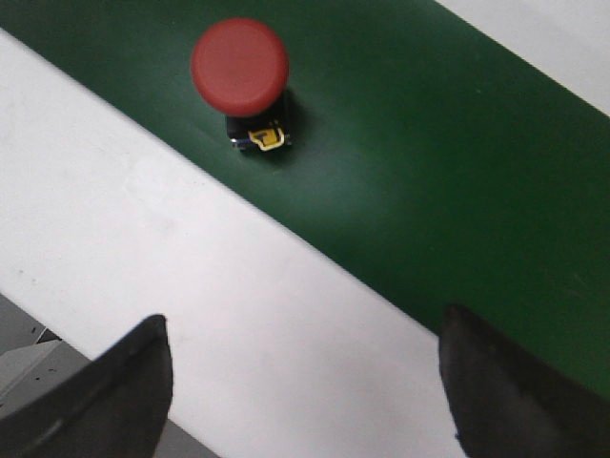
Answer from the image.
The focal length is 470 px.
Prompt: Width across the red button, please.
[A] 3.8 cm
[B] 0.8 cm
[C] 2.3 cm
[D] 1.4 cm
Response: A

Prompt: How far back from the lens is the red button?
[A] 18.6 cm
[B] 10.2 cm
Response: A

